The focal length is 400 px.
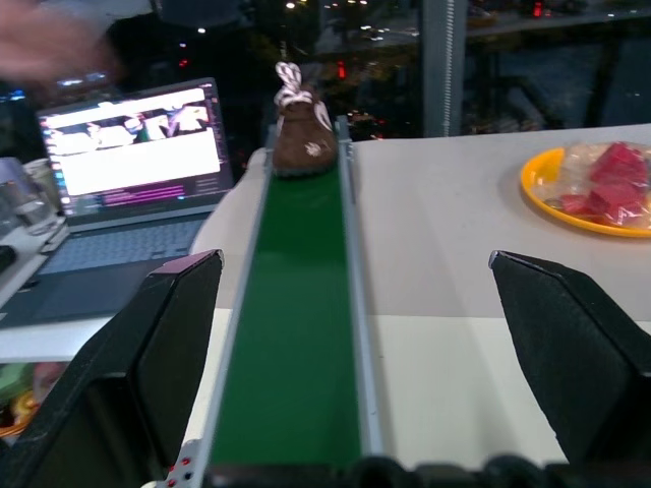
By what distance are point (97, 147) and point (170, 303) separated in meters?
0.713

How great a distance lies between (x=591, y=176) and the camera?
419 mm

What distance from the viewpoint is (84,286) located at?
56.5 centimetres

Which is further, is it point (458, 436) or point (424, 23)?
point (424, 23)

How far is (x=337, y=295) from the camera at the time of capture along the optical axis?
0.279 m

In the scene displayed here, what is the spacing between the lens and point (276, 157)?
43.9cm

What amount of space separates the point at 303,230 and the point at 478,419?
196mm

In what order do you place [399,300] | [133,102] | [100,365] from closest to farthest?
[100,365], [399,300], [133,102]

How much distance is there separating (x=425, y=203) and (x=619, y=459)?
419 mm

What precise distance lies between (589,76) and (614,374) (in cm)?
110.6

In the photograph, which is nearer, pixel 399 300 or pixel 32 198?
pixel 399 300

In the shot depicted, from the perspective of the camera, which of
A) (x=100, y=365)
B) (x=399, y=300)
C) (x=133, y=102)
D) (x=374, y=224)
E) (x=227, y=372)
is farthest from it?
(x=133, y=102)

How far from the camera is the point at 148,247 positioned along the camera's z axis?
23.91 inches

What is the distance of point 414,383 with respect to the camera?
28.4 cm

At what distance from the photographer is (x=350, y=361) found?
233 millimetres

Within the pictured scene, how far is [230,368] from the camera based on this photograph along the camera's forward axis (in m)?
0.241

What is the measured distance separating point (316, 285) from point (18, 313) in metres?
0.491

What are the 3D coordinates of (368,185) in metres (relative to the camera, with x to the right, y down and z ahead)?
(0.055, -0.076, 0.519)

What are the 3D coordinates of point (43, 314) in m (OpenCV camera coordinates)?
(-0.379, 0.095, 0.534)

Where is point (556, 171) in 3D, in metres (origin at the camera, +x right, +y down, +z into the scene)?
(0.269, -0.086, 0.466)

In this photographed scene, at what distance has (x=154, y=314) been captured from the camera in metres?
0.068

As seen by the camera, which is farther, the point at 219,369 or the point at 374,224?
the point at 374,224

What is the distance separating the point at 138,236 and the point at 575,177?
1.978ft
